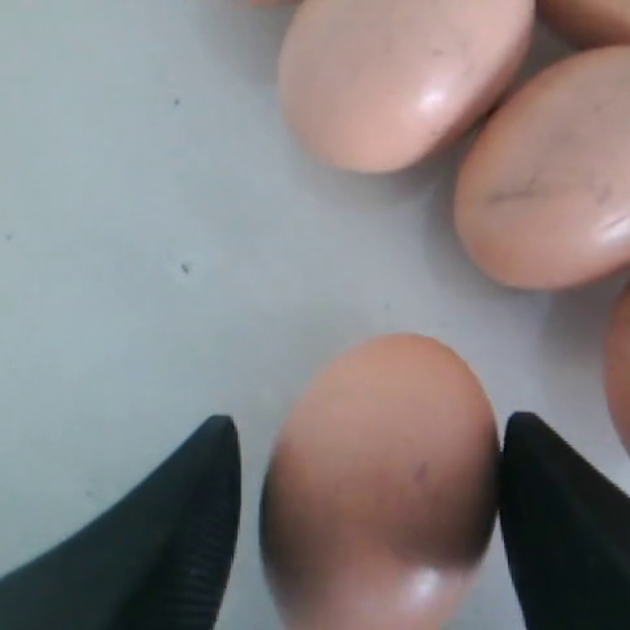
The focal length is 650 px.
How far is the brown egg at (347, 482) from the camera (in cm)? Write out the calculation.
Actual size ≈ 3.7 cm
Edge pixels: (265, 482), (495, 482)
Size in pixels = 495 − 265 = 230 px
Depth = focal length × actual size ÷ size in pixels = 650 × 3.7 ÷ 230 = 10.5 cm
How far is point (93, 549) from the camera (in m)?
0.075
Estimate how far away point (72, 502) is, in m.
0.144
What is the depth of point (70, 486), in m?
0.145
